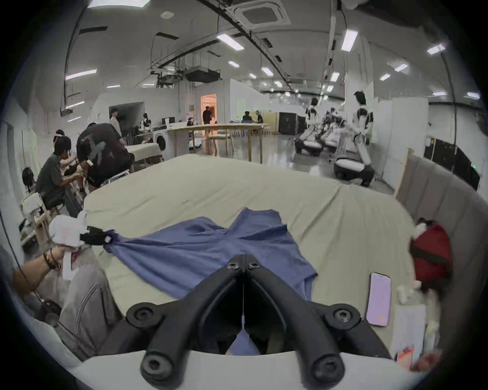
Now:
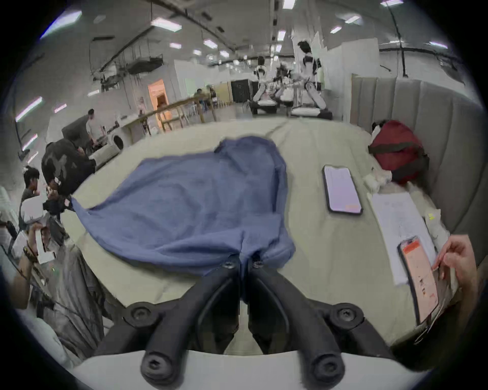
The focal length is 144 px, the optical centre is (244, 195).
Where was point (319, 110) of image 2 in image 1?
[363, 165]
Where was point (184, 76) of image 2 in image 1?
[237, 95]
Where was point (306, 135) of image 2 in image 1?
[360, 219]
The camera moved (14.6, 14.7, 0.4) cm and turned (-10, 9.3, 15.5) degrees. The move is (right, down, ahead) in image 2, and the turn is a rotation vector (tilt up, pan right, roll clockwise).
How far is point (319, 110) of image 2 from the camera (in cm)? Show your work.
Same point in image 1: (363, 165)
Lens distortion: too large to triangulate
Estimated depth ≈ 183.6 cm
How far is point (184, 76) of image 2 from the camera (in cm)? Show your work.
Same point in image 1: (237, 95)
Lens distortion: too large to triangulate
Estimated depth ≈ 508.1 cm
